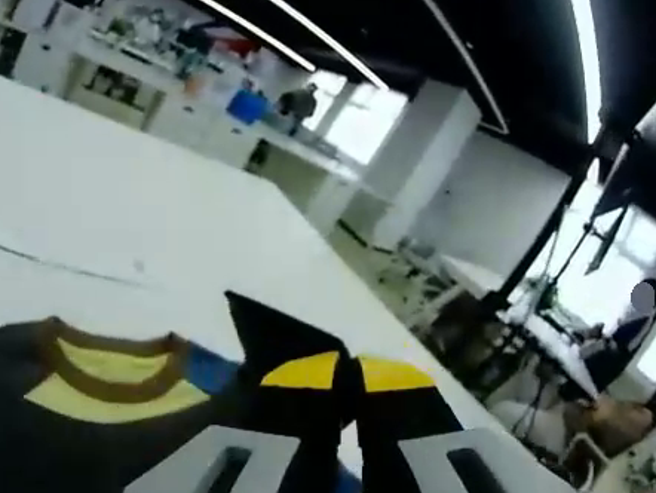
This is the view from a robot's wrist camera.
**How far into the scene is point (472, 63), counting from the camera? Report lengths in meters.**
About 2.842 meters.

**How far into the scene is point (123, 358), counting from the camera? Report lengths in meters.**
About 0.208 meters.

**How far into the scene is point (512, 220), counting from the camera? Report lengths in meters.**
About 3.917 meters.

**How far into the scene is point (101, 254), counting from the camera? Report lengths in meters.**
About 0.292 meters.

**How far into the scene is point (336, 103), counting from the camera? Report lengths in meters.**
About 5.552 meters.

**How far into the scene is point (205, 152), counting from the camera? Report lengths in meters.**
About 2.058 meters.

